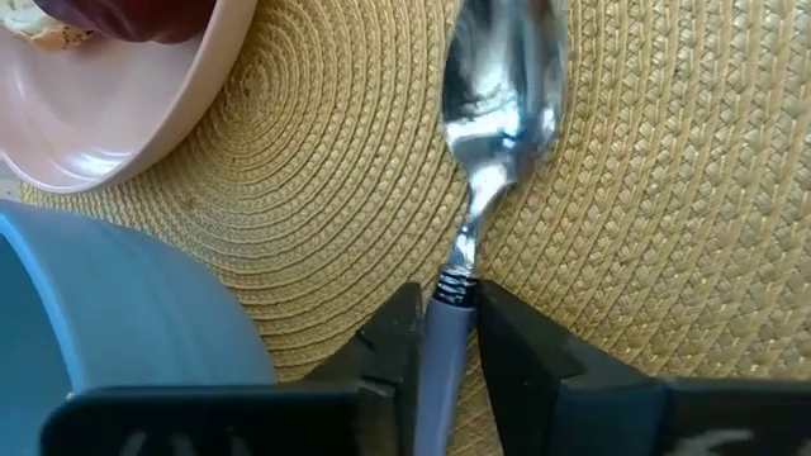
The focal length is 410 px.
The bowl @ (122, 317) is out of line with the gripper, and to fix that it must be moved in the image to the right.
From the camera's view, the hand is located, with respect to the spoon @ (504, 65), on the left.
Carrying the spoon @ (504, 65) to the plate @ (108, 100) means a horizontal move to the left in the frame.
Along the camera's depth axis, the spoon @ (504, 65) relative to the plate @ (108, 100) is closer.
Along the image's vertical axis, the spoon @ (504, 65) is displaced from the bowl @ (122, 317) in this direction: up.
